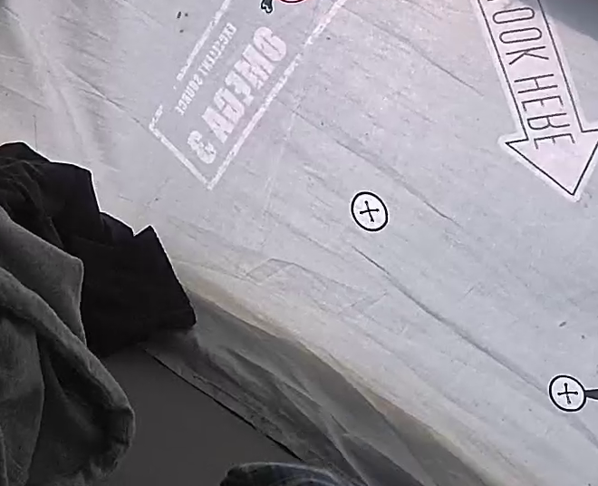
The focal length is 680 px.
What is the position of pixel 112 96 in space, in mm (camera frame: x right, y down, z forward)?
(-162, -135, 577)

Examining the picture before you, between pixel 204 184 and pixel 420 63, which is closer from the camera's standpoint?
pixel 420 63

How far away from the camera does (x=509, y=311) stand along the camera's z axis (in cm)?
46.3

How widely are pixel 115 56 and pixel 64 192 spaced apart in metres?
0.130

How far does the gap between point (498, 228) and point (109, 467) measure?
29.8 cm

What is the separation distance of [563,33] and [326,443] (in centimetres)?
35.0

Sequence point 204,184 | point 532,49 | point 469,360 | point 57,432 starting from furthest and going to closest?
point 204,184 > point 469,360 > point 532,49 > point 57,432

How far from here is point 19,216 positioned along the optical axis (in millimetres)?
454

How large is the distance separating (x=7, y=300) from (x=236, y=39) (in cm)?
29.8

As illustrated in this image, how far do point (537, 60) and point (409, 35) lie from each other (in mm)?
89

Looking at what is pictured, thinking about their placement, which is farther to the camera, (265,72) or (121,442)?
(265,72)

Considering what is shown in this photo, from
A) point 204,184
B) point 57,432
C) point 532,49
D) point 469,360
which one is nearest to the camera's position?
point 57,432

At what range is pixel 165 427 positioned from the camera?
48.4 cm

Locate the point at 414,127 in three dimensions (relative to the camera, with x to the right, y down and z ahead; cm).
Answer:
(8.0, -8.3, 46.9)

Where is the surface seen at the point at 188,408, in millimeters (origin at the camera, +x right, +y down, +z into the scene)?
(-87, 128, 513)

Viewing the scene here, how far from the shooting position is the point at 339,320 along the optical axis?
1.768 feet

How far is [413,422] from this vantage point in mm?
523

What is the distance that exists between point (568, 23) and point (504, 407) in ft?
0.927

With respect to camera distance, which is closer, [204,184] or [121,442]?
[121,442]

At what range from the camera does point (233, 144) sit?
545mm

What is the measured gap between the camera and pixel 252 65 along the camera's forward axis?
51.8 cm

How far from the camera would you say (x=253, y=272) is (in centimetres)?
56.9

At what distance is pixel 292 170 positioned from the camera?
1.730 ft
